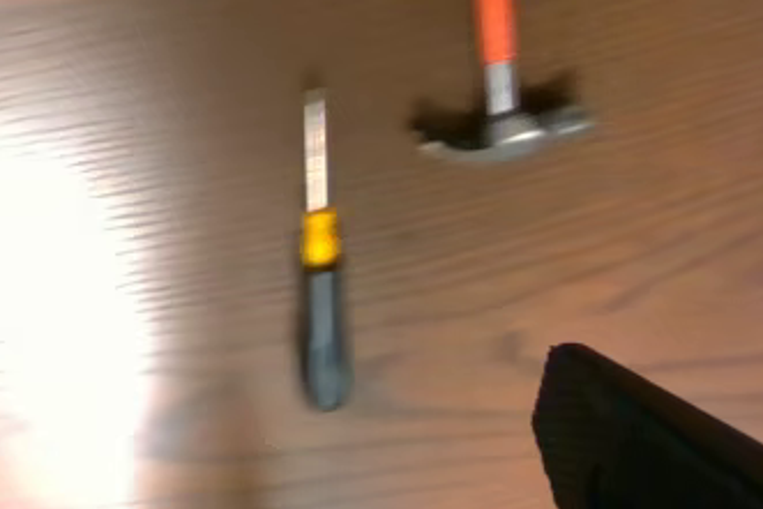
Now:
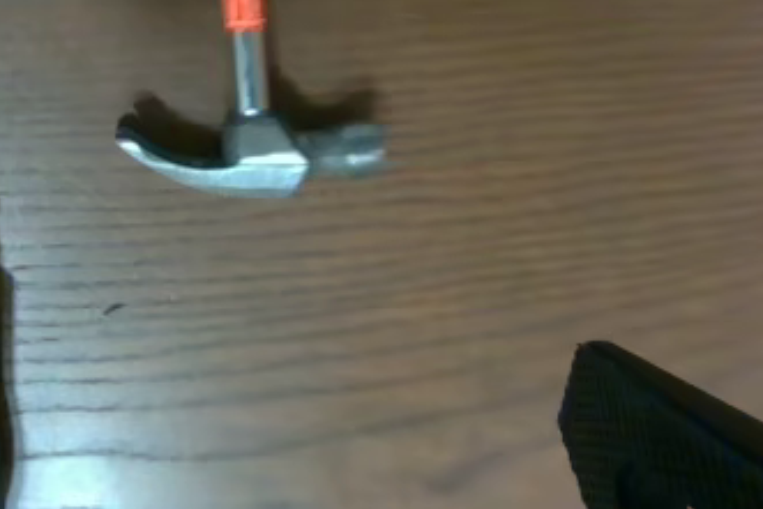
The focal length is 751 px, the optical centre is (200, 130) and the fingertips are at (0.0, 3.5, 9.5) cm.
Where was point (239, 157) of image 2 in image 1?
[495, 141]
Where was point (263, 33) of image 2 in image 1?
[513, 61]
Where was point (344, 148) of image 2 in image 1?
[562, 123]
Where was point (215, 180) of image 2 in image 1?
[478, 155]
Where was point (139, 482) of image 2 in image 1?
[423, 334]
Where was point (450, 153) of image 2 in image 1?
[623, 106]
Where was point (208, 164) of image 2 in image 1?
[473, 146]
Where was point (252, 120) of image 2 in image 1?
[504, 117]
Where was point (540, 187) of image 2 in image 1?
[681, 117]
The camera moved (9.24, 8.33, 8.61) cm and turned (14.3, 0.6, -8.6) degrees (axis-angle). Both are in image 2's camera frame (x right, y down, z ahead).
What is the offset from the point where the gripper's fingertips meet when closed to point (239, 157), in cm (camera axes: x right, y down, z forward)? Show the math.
Match in image 1: (495, 141)
Lens distortion: small
With the camera's turn undone = (495, 141) rotated by (-14.3, -0.6, 8.6) degrees = (479, 378)
Disparity in x = 479 - 239 = 240 px
Pixels from centre = 479 - 200 = 279 px
Depth = (focal length · move right - pixels from centre · move ahead) / disparity = (751 · 9.24 - 279 · 8.61) / 240 = (6939.24 - 2402.19) / 240 = 4537.05 / 240 = 18.9 cm
Right of the camera = (x - centre x) · depth / focal length = (239 - 200) · 18.9 / 751 = 1.0 cm
Down from the camera = (y - centre y) · depth / focal length = (157 - 130) · 18.9 / 751 = 0.7 cm
Offset = (right, down, depth) - fingertips = (1.0, 0.7, 18.9) - (0.0, 3.5, 9.5) = (1.0, -2.8, 9.4) cm
Would the fingertips close on that exact spot? no
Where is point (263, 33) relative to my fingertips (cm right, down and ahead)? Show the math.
Match in image 1: (513, 61)
Lens distortion: small
With the camera's turn undone = (513, 61) rotated by (-14.3, -0.6, 8.6) degrees = (501, 297)
Disparity in y = 297 - 33 = 264 px
Pixels from centre = 297 - 130 = 167 px
Depth = (focal length · move down - pixels from centre · move ahead) / disparity = (751 · 8.33 - 167 · 8.61) / 264 = (6255.83 - 1437.87) / 264 = 4817.96 / 264 = 18.2 cm
Right of the camera = (x - centre x) · depth / focal length = (263 - 200) · 18.2 / 751 = 1.5 cm
Down from the camera = (y - centre y) · depth / focal length = (33 - 130) · 18.2 / 751 = -2.4 cm
Offset = (right, down, depth) - fingertips = (1.5, -2.4, 18.2) - (0.0, 3.5, 9.5) = (1.5, -5.9, 8.7) cm
Would the fingertips close on that exact spot? no
